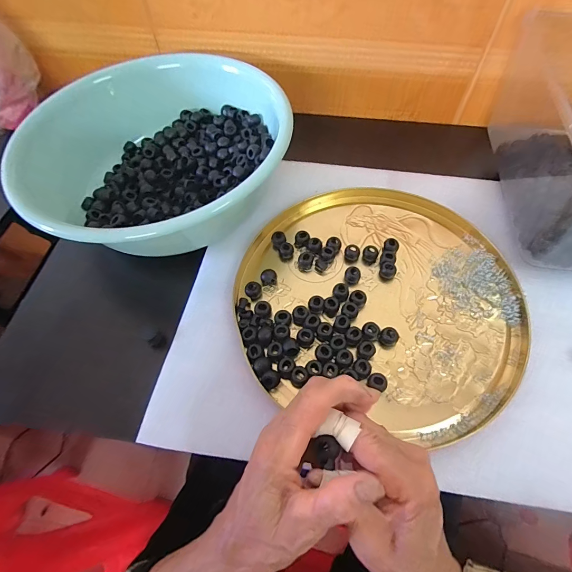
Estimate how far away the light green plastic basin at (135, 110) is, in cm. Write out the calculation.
Endpoints: (1, 156), (284, 154)
Actual span: about 33.0 cm
Span in pixels = sqrt((284 - 1)^2 + (156 - 154)^2) = 283 px
Focal length: about 340 px
Distance = focal length * actual span / span in pixels = 340 * 33.0 / 283 = 39.6 cm
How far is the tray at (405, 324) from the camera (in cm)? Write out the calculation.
Endpoints: (234, 315), (528, 315)
Actual span: about 31.8 cm
Span in pixels = 528 - 234 = 294 px
Distance = focal length * actual span / span in pixels = 340 * 31.8 / 294 = 36.8 cm
